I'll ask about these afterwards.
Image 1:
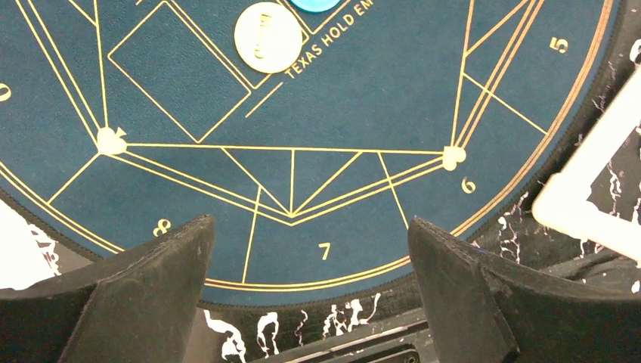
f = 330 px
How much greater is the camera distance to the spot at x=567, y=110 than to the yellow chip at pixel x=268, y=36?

6.1 cm

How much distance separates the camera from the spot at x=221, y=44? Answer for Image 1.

24.9 cm

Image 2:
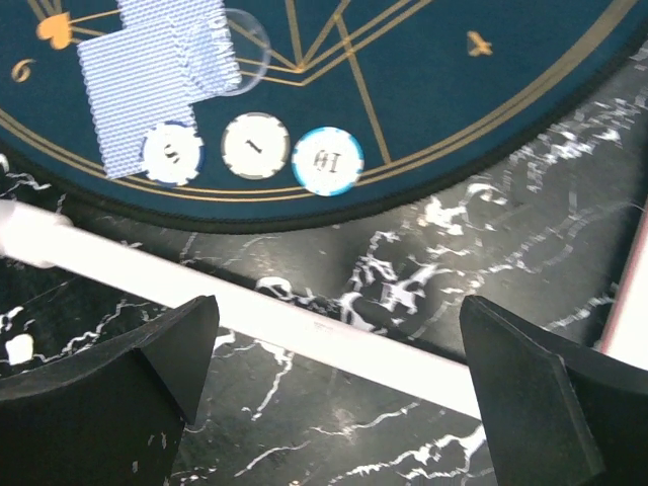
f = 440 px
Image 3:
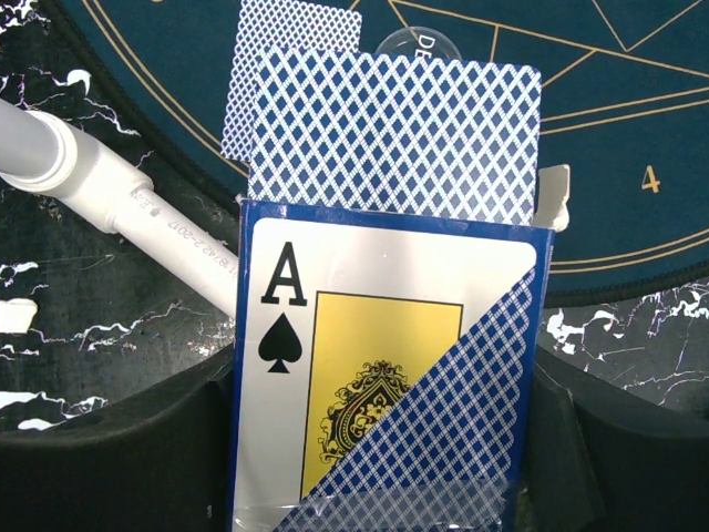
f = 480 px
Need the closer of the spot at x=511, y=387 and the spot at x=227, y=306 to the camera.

the spot at x=511, y=387

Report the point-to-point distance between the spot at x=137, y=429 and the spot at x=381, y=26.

24.5 cm

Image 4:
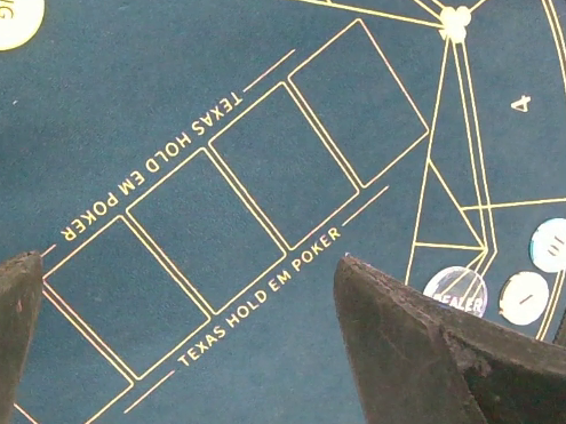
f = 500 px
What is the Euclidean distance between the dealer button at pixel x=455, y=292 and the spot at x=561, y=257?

9.3 cm

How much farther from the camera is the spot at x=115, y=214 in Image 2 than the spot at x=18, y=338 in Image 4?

16.1 cm

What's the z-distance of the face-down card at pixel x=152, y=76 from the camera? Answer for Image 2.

27.5 cm

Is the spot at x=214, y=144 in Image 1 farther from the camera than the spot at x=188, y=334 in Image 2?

yes

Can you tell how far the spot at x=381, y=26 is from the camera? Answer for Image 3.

25.7 cm

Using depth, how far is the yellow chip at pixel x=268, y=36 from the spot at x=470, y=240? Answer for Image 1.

26.8 cm

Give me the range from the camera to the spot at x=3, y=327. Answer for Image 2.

30.0 cm

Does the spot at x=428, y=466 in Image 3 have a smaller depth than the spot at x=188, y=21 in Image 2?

yes

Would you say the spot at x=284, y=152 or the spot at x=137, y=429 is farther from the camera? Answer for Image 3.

the spot at x=284, y=152

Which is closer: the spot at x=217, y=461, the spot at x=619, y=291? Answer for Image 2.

the spot at x=619, y=291

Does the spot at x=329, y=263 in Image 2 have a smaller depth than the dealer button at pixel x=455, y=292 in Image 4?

yes

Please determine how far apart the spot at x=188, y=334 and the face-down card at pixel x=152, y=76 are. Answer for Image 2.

21.0 cm

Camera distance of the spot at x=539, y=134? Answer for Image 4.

38.2 cm

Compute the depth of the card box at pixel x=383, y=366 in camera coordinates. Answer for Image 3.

10.2 cm

